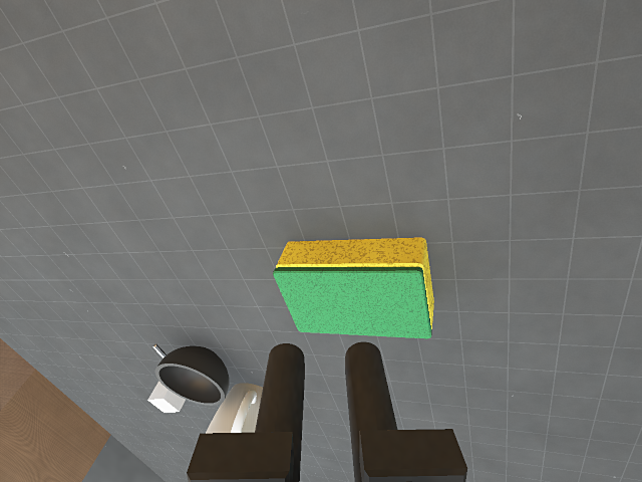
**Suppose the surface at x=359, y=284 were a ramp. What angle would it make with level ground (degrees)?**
0

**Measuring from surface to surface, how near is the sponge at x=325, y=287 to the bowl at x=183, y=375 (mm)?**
147

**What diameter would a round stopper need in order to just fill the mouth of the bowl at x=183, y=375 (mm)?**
71

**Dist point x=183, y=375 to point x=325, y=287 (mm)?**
278

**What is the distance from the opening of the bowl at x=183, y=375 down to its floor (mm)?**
30

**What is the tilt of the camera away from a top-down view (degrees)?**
44

